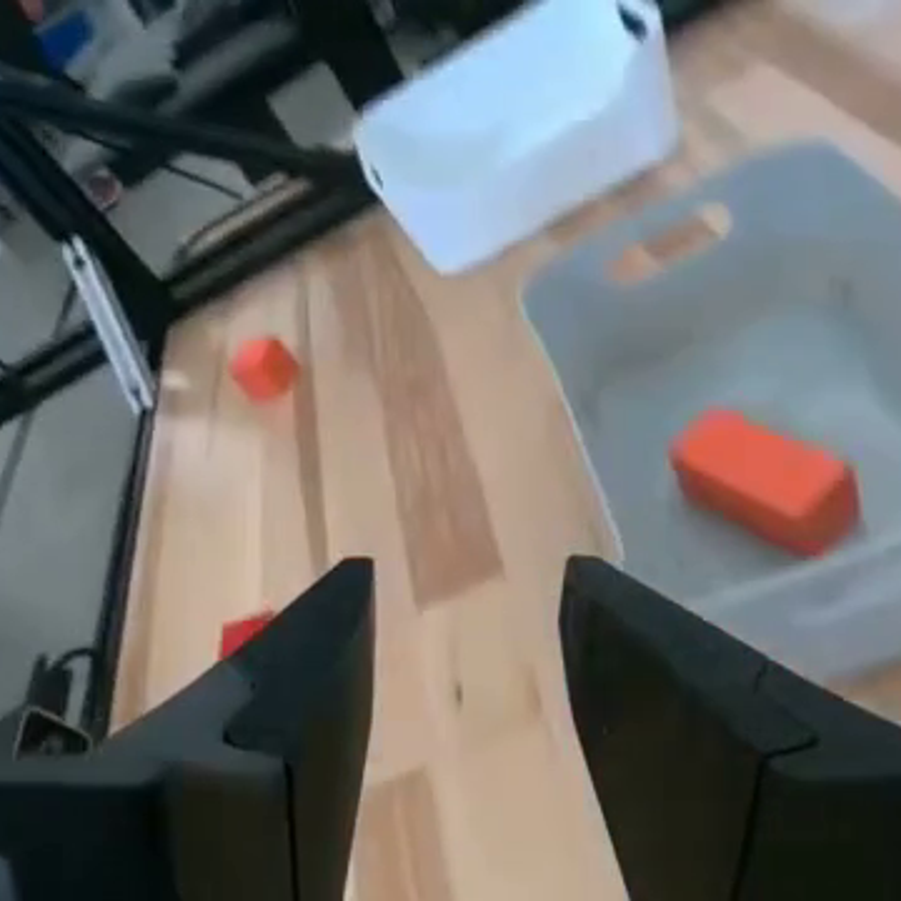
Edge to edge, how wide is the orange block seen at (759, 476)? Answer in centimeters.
Somewhere near 3.6 centimeters.
